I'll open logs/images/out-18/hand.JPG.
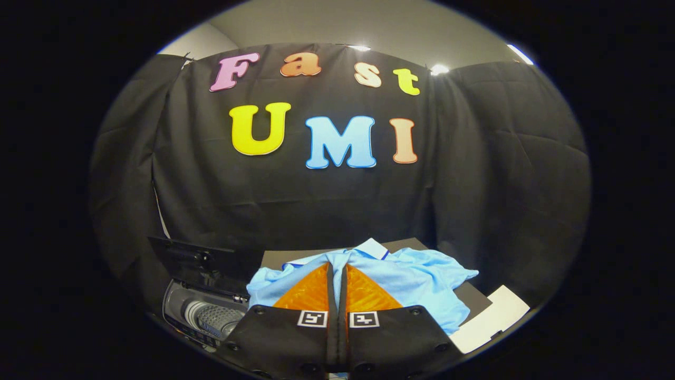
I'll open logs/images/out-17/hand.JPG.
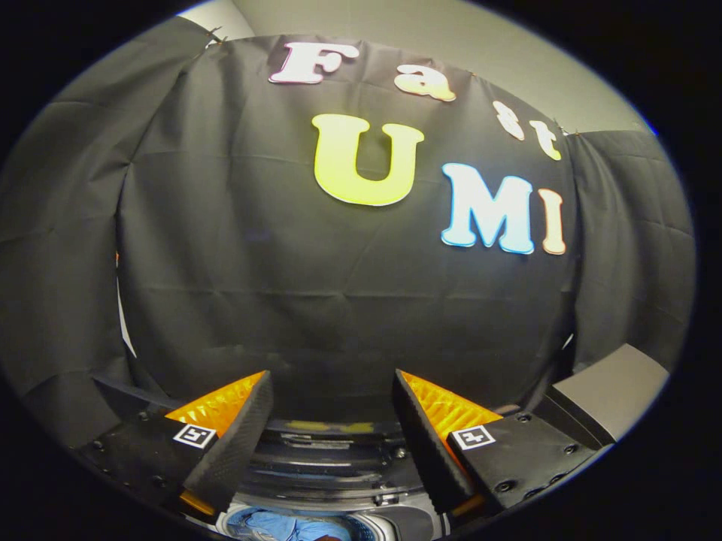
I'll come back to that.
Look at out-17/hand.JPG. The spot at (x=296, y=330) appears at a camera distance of 578 mm.
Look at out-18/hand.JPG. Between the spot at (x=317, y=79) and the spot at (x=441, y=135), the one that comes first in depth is the spot at (x=317, y=79).
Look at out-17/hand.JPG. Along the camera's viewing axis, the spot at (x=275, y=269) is 547 mm out.
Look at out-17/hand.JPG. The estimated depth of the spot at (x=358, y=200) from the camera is 585 mm.
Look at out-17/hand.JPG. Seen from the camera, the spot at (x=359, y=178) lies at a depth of 582 mm.
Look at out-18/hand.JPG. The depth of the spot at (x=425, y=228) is 1032 mm.
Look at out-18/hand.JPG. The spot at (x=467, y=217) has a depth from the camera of 780 mm.
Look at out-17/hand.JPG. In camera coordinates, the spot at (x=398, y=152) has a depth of 601 mm.
